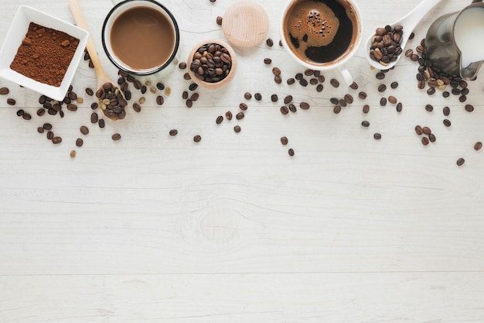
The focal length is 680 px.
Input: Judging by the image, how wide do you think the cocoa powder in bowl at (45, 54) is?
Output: ~7 cm
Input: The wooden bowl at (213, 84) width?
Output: ~5 cm
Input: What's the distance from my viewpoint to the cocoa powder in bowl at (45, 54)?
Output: ~73 cm
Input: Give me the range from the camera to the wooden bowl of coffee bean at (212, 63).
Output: ~74 cm
